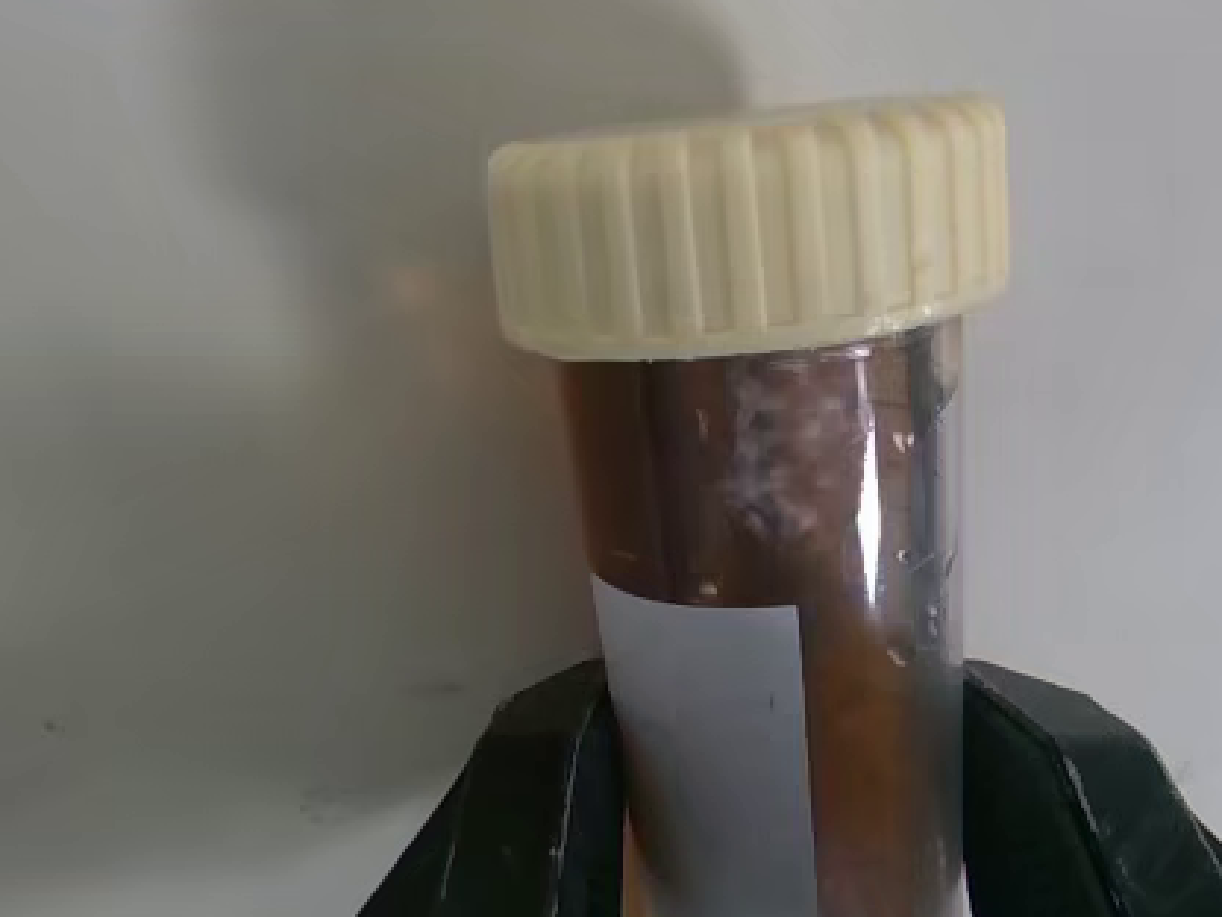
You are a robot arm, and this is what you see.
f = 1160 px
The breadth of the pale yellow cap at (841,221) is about 1.4 cm.
